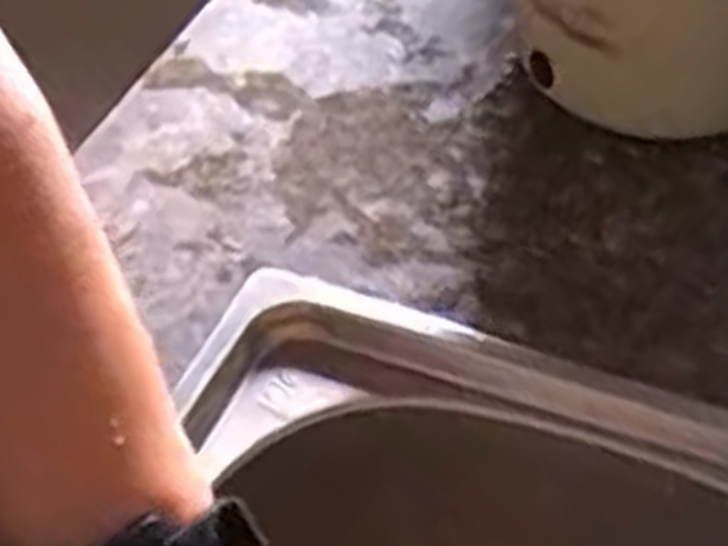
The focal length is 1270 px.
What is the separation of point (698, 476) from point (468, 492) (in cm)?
12.1

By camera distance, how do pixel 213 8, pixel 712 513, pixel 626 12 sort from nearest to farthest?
pixel 712 513 → pixel 626 12 → pixel 213 8

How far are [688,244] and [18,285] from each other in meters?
0.419

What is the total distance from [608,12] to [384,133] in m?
0.151

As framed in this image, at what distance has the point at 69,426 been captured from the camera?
1.088 ft

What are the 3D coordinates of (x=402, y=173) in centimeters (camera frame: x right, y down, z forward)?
(2.1, -5.4, 69.7)

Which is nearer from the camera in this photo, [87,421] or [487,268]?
[87,421]

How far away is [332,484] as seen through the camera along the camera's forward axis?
0.657 m

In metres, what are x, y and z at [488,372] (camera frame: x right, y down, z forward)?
(0.059, 0.046, 0.592)

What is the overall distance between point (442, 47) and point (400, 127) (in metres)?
0.087

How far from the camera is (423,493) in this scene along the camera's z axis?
642mm

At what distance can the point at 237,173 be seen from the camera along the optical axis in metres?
0.705

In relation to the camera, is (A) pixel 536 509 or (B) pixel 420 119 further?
(B) pixel 420 119

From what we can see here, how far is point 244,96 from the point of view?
2.447 feet

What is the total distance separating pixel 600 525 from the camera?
602 millimetres

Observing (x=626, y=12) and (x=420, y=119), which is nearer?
(x=626, y=12)

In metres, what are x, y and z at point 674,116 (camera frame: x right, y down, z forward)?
(0.163, -0.082, 0.655)

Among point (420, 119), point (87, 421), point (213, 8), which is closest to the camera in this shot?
point (87, 421)

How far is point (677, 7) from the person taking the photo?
24.15 inches

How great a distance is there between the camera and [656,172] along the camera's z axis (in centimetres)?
68.3

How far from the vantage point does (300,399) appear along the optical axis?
60.1 centimetres

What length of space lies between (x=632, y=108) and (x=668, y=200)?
5.4cm

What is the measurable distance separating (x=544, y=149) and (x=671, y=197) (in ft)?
0.245
